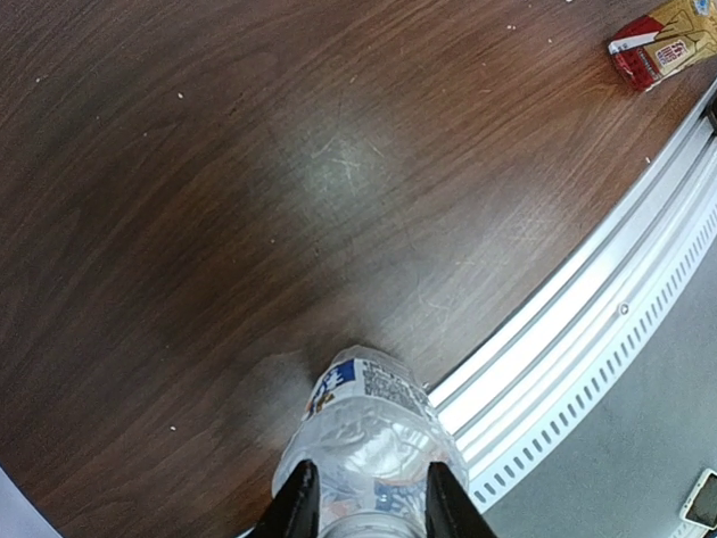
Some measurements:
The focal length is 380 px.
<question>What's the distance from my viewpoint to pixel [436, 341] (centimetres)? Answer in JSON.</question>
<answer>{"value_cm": 26.9}</answer>
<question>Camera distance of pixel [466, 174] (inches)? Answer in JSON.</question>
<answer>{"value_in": 10.7}</answer>
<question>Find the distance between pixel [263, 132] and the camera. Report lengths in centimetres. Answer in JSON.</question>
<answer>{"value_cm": 25.2}</answer>
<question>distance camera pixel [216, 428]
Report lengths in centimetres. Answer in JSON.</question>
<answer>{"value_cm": 25.0}</answer>
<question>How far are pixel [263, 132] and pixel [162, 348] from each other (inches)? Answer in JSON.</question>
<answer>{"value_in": 6.6}</answer>
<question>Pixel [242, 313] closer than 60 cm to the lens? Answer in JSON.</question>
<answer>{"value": true}</answer>
